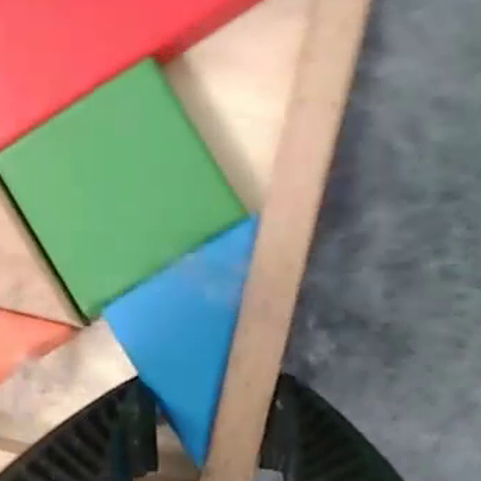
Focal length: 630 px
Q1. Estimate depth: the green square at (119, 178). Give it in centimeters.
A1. About 13.5 centimeters from the camera.

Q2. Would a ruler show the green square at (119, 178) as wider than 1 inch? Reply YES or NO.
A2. YES

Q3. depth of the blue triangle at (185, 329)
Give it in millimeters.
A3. Around 136 millimeters.

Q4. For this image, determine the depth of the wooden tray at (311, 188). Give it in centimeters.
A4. The camera is 12.8 centimeters from the wooden tray at (311, 188).

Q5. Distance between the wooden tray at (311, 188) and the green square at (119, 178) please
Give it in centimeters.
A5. I get 4.0 centimeters.

